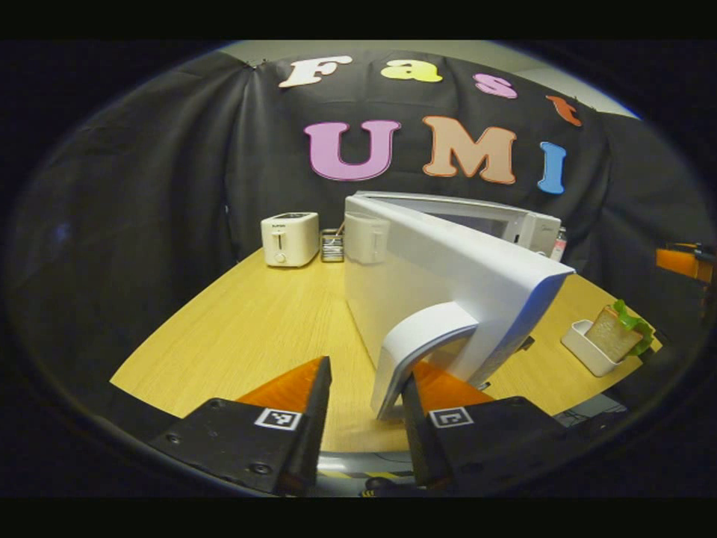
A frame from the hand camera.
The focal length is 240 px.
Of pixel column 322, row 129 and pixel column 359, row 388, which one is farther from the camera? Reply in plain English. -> Looks like pixel column 322, row 129.
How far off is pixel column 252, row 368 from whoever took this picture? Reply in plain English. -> Estimated at 27.0 cm.
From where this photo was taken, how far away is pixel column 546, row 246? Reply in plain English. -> Maybe 35.8 cm.
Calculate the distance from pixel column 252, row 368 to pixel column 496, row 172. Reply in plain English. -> 91.2 cm
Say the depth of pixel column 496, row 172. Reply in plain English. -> 66.8 cm, roughly.
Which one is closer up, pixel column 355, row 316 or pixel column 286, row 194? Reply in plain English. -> Pixel column 355, row 316 sits closer.
